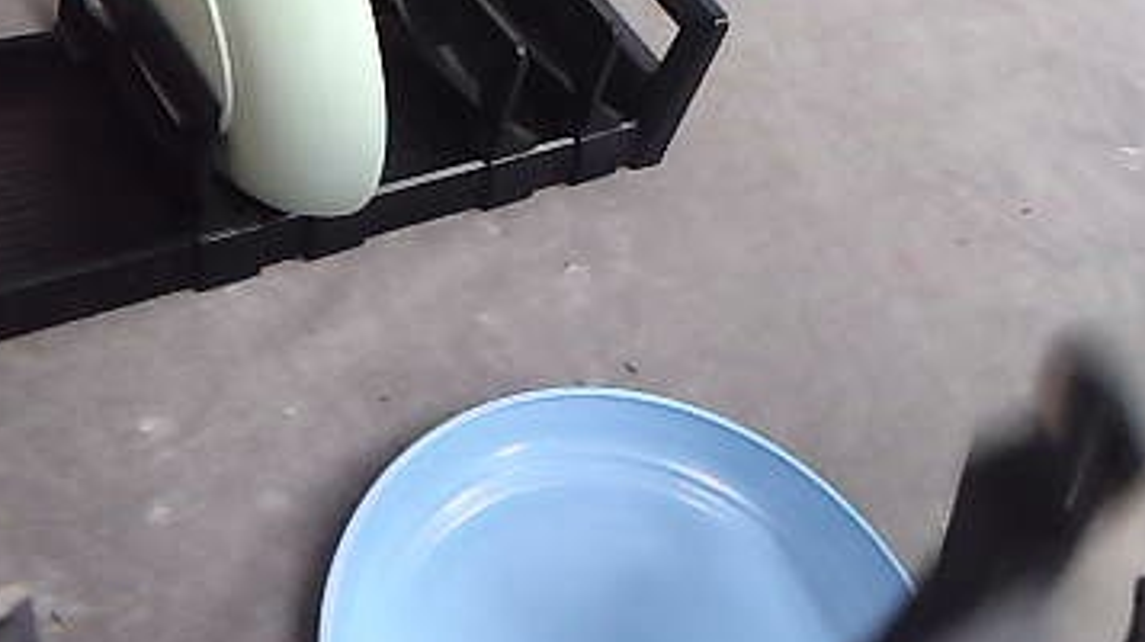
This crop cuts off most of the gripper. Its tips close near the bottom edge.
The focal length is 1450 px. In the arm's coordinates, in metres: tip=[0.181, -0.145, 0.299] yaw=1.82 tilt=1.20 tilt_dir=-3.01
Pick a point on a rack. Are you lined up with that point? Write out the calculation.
Rack: pixel (113, 178)
Spot straight below the gripper: below the picture
Offset right in the picture ≈ -0.097 m
Offset up in the picture ≈ 0.321 m
Picture right, in the arm's axes = (cos(yaw), sin(yaw)) = (cos(1.82), sin(1.82)) = (-0.247, 0.969)
Picture up, in the arm's axes = (-sin(yaw), cos(yaw)) = (-0.969, -0.247)
Move = offset right · picture right + offset up · picture up = -0.097 · (-0.247, 0.969) + 0.321 · (-0.969, -0.247) = (-0.287, -0.173) m
Target = tip + move = (0.181, -0.145) + (-0.287, -0.173) = (-0.106, -0.318) m
Length of the move = √((-0.287)² + (-0.173)²) = 0.335 m
Lined up (within 0.02 m)? 0.335 ≥ 0.02, so no
